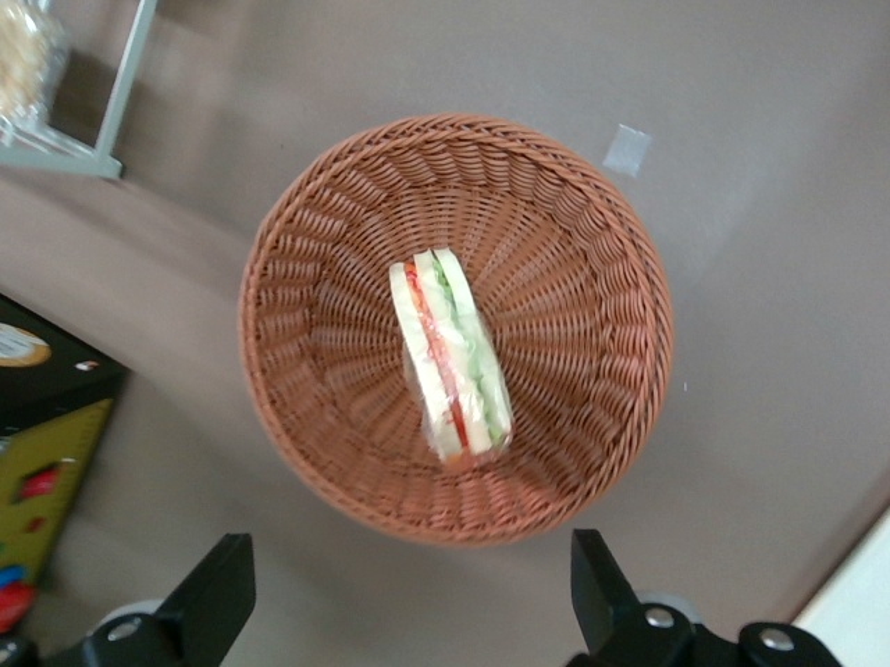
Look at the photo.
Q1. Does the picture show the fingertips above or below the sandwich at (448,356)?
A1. below

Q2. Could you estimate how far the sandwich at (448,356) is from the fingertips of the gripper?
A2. 16.7 centimetres

